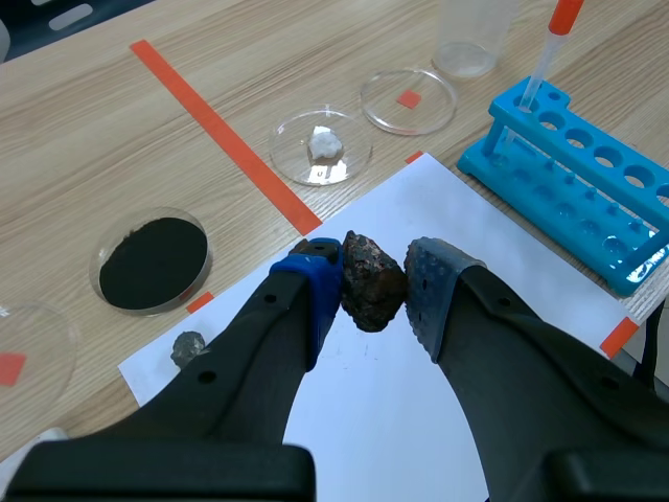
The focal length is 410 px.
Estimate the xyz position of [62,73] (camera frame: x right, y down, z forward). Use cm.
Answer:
(-28.6, -19.2, 42.2)

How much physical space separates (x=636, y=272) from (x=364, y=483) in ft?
0.765

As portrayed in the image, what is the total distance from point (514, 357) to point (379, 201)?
0.843 feet

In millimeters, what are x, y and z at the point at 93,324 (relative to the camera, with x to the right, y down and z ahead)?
(-172, 47, 286)

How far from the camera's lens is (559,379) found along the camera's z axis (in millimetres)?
75

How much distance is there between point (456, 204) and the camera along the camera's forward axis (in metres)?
0.333

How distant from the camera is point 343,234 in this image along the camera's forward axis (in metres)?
0.320

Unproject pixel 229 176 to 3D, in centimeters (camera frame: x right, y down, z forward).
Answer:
(-9.3, -7.0, 35.1)

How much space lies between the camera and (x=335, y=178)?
0.347 meters

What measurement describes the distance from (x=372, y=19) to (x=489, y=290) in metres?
0.456

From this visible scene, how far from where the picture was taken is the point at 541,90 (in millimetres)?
293

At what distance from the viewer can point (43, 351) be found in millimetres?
276

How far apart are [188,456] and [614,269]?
317mm

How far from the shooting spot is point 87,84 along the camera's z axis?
0.413 metres

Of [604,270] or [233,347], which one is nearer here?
[233,347]

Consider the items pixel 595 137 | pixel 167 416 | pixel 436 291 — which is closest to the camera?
pixel 167 416

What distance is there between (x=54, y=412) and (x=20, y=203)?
18.6cm

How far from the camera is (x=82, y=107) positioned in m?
0.396

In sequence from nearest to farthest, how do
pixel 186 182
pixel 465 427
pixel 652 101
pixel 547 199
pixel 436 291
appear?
pixel 436 291
pixel 465 427
pixel 547 199
pixel 186 182
pixel 652 101

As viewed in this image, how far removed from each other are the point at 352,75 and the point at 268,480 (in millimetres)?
424

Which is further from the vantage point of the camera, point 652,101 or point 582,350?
point 652,101

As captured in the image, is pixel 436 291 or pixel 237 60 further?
pixel 237 60

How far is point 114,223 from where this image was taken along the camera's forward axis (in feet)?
1.072
